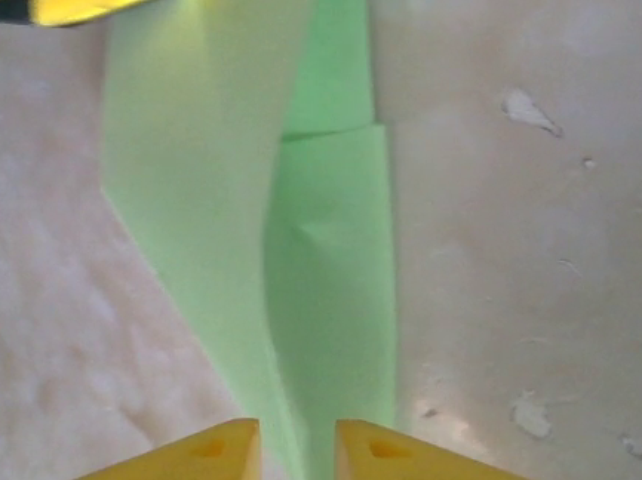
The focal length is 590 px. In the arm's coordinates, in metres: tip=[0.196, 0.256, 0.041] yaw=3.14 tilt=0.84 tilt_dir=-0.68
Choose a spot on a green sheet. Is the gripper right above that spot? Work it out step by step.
Green sheet: pixel (246, 185)
Where the gripper would land: (408, 405)
Gap right in the picture ≈ -0.044 m
Gap up in the picture ≈ 0.049 m
Picture right, in the arm's axes = (cos(yaw), sin(yaw)) = (cos(3.14), sin(3.14)) = (-1.000, 0.002)
Picture up, in the arm's axes = (-sin(yaw), cos(yaw)) = (-0.002, -1.000)
Move = gap right × picture right + gap up × picture up = -0.044 × (-1.000, 0.002) + 0.049 × (-0.002, -1.000) = (0.044, -0.049) m
Target = tip + move = (0.196, 0.256) + (0.044, -0.049) = (0.240, 0.207) m
Distance to move = √(0.044² + (-0.049)²) = 0.066 m
Lined up (within 0.02 m)? 0.066 ≥ 0.02, so no
